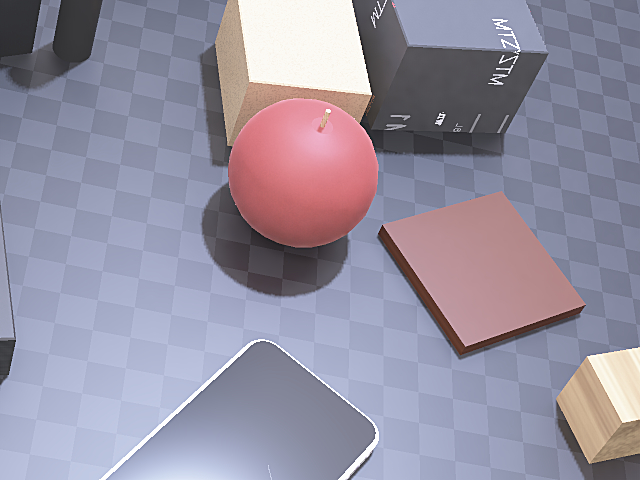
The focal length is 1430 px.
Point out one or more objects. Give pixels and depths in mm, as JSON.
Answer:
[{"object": "box", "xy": [289, 57], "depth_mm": 720}]

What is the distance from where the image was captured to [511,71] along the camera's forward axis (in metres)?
0.762

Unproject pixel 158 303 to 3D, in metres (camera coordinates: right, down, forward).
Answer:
(-0.075, 0.029, 0.661)

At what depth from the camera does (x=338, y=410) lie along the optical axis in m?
0.641

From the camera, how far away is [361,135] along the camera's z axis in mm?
679

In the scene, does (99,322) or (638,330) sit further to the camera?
(638,330)

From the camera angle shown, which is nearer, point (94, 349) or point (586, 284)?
point (94, 349)

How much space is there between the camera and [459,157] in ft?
2.563

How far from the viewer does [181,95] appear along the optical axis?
75.1cm

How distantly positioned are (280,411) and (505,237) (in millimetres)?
176

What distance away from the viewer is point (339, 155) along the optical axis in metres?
0.663

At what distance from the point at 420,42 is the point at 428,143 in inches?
2.74

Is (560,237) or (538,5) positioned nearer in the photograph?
(560,237)

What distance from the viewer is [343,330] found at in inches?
26.84

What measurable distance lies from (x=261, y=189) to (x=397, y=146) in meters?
0.133

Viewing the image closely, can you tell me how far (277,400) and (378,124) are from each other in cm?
19.8

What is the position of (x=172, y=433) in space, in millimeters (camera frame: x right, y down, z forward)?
(-63, 83, 609)

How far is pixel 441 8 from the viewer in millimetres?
755
